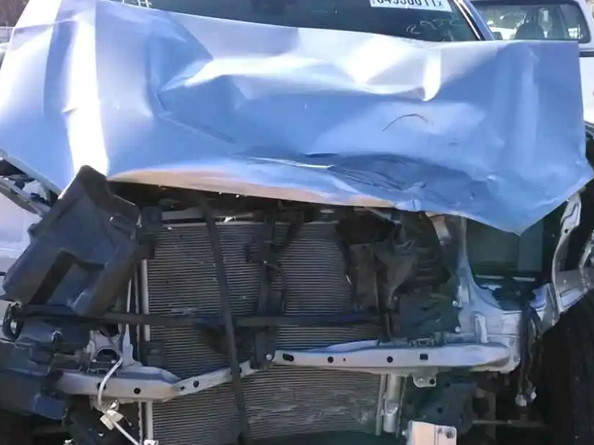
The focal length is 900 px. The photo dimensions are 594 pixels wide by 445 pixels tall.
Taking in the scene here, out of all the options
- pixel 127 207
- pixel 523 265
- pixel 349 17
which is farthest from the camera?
pixel 349 17

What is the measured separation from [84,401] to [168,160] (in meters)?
0.73

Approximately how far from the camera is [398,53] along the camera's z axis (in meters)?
3.09

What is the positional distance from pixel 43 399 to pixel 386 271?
3.29ft

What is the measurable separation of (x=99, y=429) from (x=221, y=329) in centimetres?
45

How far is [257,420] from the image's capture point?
2.72 metres

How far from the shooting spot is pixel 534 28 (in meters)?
9.67

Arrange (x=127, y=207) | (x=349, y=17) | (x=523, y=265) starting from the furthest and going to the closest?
1. (x=349, y=17)
2. (x=523, y=265)
3. (x=127, y=207)

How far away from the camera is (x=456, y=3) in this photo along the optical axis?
461 cm

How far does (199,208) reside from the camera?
8.24 ft

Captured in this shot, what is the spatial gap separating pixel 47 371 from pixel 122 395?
0.21 meters

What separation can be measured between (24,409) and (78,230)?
50cm

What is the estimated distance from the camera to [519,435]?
3.08 m

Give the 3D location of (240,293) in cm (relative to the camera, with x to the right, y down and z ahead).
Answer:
(-16, 21, 261)

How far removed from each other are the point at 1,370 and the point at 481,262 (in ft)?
4.80

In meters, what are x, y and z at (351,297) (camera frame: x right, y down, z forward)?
(0.16, 0.22, 2.65)

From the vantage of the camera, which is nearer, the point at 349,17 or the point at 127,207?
the point at 127,207

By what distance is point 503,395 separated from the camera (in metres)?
2.92

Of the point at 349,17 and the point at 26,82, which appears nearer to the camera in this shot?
the point at 26,82

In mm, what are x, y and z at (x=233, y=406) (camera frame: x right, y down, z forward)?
(-191, 555, 2706)

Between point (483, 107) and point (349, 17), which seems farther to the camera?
point (349, 17)

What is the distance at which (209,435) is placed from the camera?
107 inches

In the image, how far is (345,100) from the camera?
2745mm
